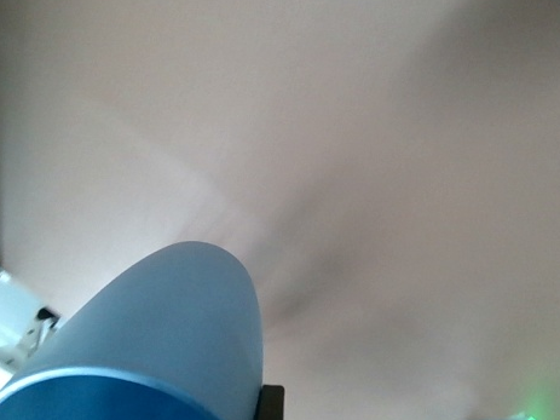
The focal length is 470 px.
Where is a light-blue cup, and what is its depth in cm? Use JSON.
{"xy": [155, 367], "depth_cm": 11.7}
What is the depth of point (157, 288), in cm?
15.2
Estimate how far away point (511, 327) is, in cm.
58.2
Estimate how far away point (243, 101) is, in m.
0.501
